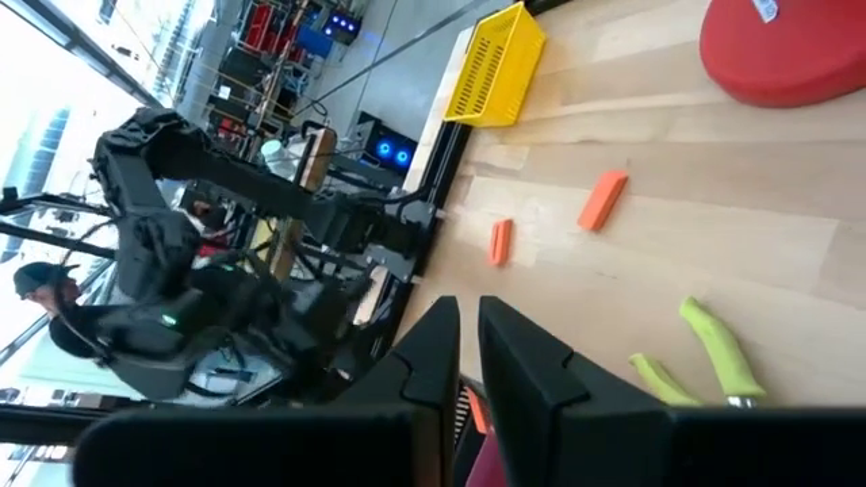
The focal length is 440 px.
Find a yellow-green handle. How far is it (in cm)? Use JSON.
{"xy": [735, 376], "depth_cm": 25.5}
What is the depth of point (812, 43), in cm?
27.0
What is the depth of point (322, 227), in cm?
62.1
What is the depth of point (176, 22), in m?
4.735
